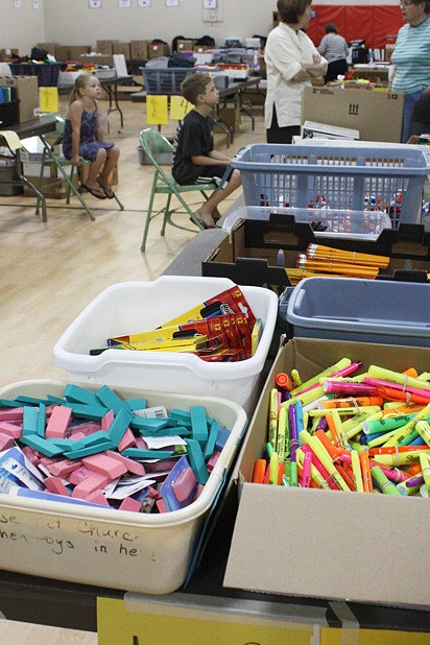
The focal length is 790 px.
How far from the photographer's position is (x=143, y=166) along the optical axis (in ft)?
27.8

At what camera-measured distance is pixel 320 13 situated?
14.5 m

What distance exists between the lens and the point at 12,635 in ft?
6.48

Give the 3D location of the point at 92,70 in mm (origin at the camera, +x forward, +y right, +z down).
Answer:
(10353, -1583, -3261)

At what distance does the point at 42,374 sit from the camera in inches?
132

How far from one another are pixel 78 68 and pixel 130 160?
2568 millimetres

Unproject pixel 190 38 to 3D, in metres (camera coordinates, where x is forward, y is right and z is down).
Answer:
(15.41, -0.47, -5.51)

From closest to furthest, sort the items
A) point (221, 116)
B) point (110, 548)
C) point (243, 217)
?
point (110, 548), point (243, 217), point (221, 116)

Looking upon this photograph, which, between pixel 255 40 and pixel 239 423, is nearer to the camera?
pixel 239 423

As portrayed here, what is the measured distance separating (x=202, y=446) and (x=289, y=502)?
0.21 m

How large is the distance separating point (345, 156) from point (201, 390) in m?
1.58

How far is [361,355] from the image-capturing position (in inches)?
57.3

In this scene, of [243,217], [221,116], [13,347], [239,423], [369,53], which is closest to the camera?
[239,423]

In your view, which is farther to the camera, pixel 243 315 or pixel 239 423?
pixel 243 315

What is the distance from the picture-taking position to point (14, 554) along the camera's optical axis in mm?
1001

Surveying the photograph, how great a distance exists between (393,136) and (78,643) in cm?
279

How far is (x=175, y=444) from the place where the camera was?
3.65 ft

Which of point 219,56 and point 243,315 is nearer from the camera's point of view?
point 243,315

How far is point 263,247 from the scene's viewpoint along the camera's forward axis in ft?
7.42

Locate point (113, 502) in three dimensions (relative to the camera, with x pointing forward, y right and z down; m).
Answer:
(1.03, -0.13, 0.23)

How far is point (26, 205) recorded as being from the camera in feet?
22.1

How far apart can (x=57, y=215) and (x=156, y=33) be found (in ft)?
34.0

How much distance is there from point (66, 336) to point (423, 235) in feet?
3.60
